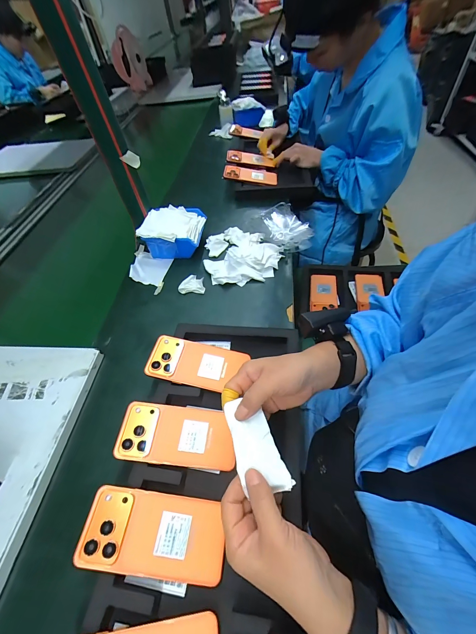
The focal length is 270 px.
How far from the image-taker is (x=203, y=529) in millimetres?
318

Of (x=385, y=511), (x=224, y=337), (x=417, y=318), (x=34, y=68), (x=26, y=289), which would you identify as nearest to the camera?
(x=385, y=511)

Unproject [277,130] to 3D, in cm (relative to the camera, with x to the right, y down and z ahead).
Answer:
(13.4, -63.2, 90.5)

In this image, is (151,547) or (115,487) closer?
(151,547)

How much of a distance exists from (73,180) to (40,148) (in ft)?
1.222

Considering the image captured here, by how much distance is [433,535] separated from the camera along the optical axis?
202mm

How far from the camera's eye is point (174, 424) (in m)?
0.381

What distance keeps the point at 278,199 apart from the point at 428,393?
661mm

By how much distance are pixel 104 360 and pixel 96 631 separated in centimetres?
34.7

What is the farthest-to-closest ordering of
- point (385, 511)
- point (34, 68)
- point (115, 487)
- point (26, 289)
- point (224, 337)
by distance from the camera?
point (34, 68), point (26, 289), point (224, 337), point (115, 487), point (385, 511)

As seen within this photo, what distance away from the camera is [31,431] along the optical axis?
0.411 metres

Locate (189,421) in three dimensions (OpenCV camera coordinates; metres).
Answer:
(-0.069, 0.151, 0.384)

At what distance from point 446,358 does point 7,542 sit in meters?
0.534

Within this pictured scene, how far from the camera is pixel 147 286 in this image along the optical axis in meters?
0.599

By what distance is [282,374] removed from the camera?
29.9cm

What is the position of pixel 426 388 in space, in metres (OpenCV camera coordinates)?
(0.169, 0.064, 0.239)

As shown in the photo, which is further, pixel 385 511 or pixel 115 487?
pixel 115 487

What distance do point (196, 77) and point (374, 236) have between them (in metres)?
1.216

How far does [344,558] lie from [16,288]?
1708 millimetres

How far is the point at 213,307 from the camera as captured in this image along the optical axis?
0.559 metres

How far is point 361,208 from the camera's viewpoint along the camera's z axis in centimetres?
77.8

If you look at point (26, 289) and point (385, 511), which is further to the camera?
point (26, 289)

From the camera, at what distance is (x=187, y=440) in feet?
1.220
